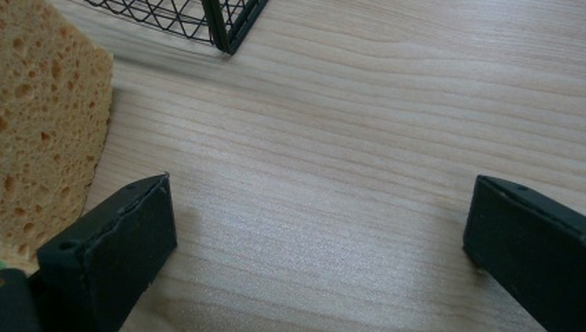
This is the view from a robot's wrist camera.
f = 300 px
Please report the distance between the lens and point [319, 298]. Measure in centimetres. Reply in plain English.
Relative to the camera, point [319, 298] sits at a depth of 9.1 centimetres.
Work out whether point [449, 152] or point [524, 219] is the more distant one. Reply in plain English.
In this photo, of point [449, 152] and point [524, 219], the more distant one is point [449, 152].
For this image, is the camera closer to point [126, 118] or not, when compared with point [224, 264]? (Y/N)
N
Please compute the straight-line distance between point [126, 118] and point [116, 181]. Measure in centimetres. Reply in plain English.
The vector from point [126, 118] to point [116, 181] has a length of 2.7 centimetres.
